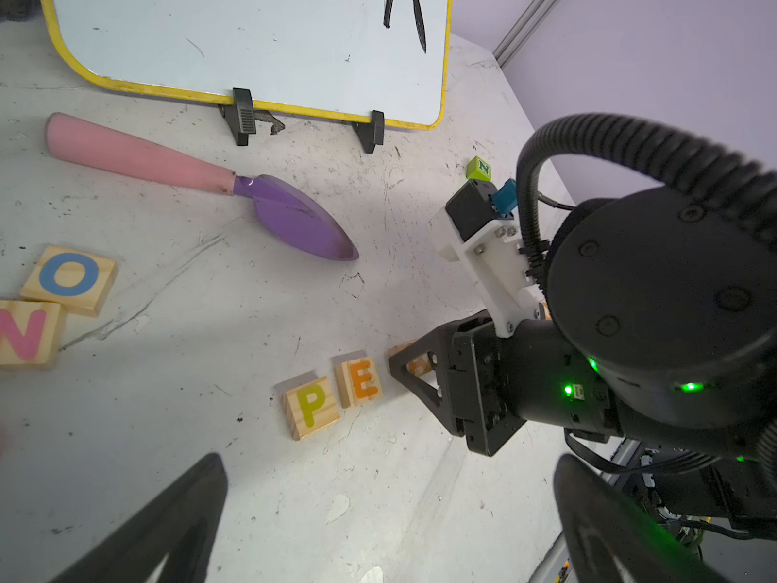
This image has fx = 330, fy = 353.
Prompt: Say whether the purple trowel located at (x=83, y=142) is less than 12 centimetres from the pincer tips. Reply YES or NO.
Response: NO

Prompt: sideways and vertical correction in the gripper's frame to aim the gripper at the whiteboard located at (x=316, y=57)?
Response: left: 7.1 centimetres; up: 12.9 centimetres

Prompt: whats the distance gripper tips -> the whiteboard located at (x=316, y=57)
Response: 32.6 centimetres

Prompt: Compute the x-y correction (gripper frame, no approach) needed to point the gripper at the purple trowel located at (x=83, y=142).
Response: left: 18.8 centimetres; up: 7.2 centimetres

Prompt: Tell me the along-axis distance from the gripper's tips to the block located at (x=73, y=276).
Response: 9.8 centimetres

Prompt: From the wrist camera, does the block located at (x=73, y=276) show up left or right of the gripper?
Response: left

